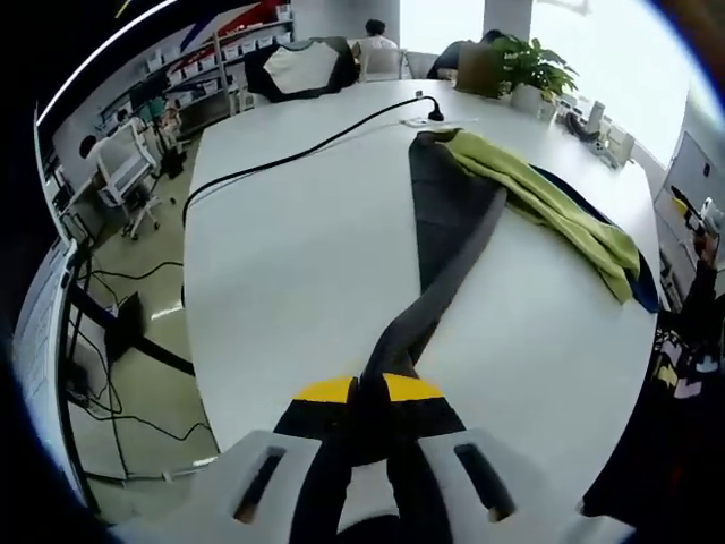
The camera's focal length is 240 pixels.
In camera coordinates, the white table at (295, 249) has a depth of 22.7 centimeters.
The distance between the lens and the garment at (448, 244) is 22.2 centimeters.
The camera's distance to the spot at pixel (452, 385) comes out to 14.8 centimeters.
